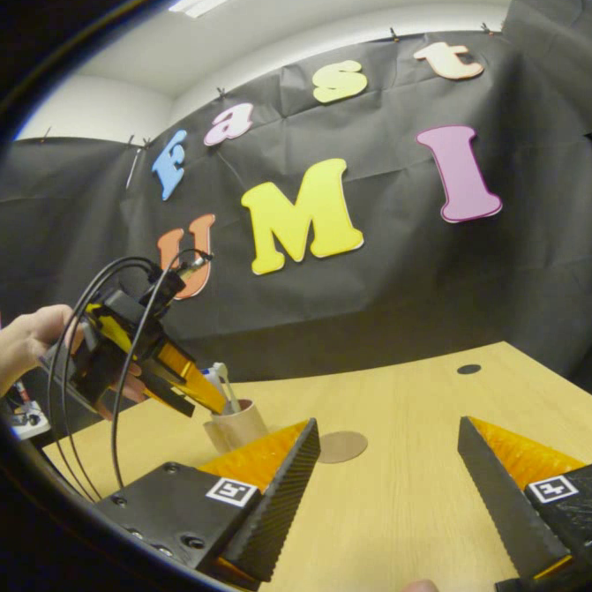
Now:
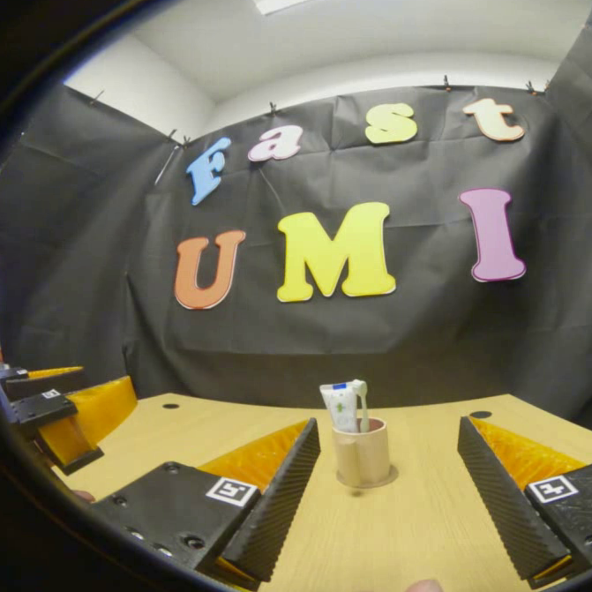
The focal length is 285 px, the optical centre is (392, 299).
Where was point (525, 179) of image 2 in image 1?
[490, 113]
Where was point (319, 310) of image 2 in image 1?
[293, 276]
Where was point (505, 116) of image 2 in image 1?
[459, 55]
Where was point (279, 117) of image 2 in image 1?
[228, 99]
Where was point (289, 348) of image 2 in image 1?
[272, 319]
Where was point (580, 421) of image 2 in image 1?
[585, 373]
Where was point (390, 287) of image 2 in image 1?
[358, 241]
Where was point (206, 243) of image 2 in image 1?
[181, 234]
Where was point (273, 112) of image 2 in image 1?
[222, 96]
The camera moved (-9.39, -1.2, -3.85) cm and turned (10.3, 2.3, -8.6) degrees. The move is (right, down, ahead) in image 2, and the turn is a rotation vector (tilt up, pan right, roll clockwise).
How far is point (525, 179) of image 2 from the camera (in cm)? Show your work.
Match in image 1: (490, 113)
Lens distortion: too large to triangulate
Depth by eye: about 78.4 cm
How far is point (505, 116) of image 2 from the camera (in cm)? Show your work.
Match in image 1: (459, 55)
Lens distortion: too large to triangulate
Depth by eye: about 89.2 cm
